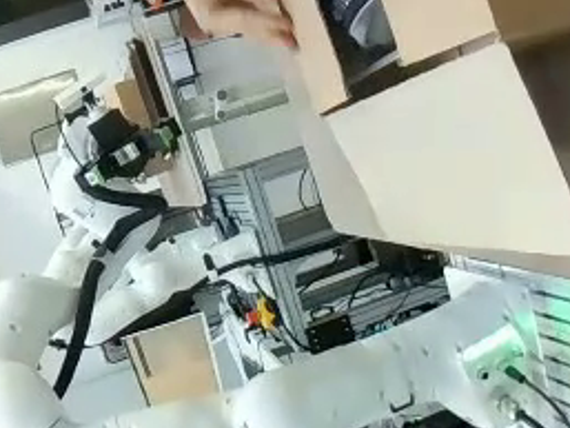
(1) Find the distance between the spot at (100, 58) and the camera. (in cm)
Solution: 565.8 centimetres
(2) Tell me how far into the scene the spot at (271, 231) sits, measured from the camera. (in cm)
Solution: 243.4 centimetres
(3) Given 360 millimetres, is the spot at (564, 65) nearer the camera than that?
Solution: no
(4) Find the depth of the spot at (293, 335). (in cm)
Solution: 245.4 centimetres
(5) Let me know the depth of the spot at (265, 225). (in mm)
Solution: 2445 millimetres
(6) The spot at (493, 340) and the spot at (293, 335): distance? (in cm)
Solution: 151.2 centimetres
